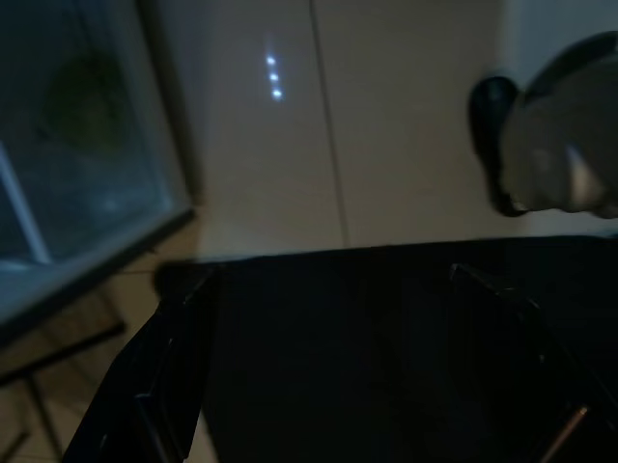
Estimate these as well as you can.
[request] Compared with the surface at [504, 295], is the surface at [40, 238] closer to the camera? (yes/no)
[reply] No
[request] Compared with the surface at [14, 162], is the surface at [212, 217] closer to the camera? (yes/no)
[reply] No
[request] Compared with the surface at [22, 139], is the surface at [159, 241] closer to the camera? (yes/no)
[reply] No
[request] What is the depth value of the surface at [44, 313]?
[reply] 38.3cm
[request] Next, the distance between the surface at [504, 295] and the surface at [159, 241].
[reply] 56.0cm
